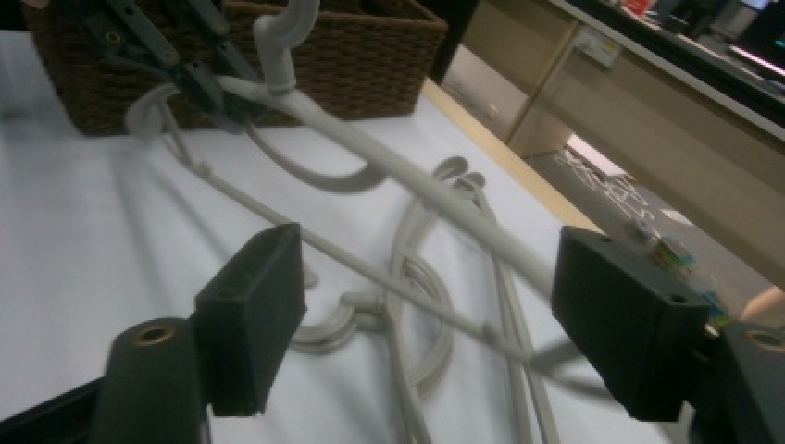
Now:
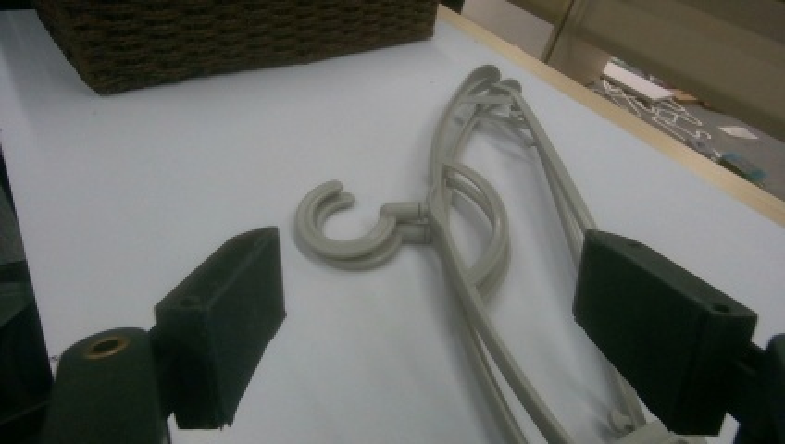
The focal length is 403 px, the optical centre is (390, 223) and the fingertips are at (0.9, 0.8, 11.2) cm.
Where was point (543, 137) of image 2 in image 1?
[497, 233]
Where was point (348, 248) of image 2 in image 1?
[309, 333]
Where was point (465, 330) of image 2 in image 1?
[401, 426]
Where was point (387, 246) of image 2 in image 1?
[344, 333]
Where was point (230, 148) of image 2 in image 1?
[206, 211]
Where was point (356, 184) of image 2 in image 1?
[322, 266]
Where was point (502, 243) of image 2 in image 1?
[446, 343]
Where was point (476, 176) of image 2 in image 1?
[431, 271]
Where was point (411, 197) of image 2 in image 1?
[371, 289]
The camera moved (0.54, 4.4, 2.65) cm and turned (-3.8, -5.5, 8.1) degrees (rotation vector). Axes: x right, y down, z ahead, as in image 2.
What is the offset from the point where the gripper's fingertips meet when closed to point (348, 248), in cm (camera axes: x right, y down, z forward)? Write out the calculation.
Match in image 1: (309, 333)
Lens distortion: small
Without the rotation = (309, 333) rotated by (3.8, 5.5, -8.1) degrees = (363, 311)
Parallax in y = 311 - 248 = 63 px
Pixels from centre = 311 - 223 = 88 px
Depth = (focal length · move down - pixels from centre · move ahead) / parallax = (403 · 4.4 - 88 · 2.65) / 63 = (1773.2 - 233.2) / 63 = 1540 / 63 = 24.4 cm
Right of the camera = (x - centre x) · depth / focal length = (348 - 390) · 24.4 / 403 = -2.5 cm
Down from the camera = (y - centre y) · depth / focal length = (248 - 223) · 24.4 / 403 = 1.5 cm
From the fingertips = (right, down, depth) - fingertips = (-2.5, 1.5, 24.4) - (0.9, 0.8, 11.2) = (-3.4, 0.7, 13.2) cm
Would the fingertips close on that exact spot? no
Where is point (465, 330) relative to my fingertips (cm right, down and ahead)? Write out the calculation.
Match in image 1: (401, 426)
Lens distortion: small
Without the rotation = (401, 426) rotated by (3.8, 5.5, -8.1) degrees = (465, 389)
Parallax in y = 389 - 330 = 59 px
Pixels from centre = 389 - 223 = 166 px
Depth = (focal length · move down - pixels from centre · move ahead) / parallax = (403 · 4.4 - 166 · 2.65) / 59 = (1773.2 - 439.9) / 59 = 1333.3 / 59 = 22.6 cm
Right of the camera = (x - centre x) · depth / focal length = (465 - 390) · 22.6 / 403 = 4.2 cm
Down from the camera = (y - centre y) · depth / focal length = (330 - 223) · 22.6 / 403 = 6.0 cm
From the fingertips = (right, down, depth) - fingertips = (4.2, 6.0, 22.6) - (0.9, 0.8, 11.2) = (3.3, 5.2, 11.4) cm
Would the fingertips close on that exact spot? no
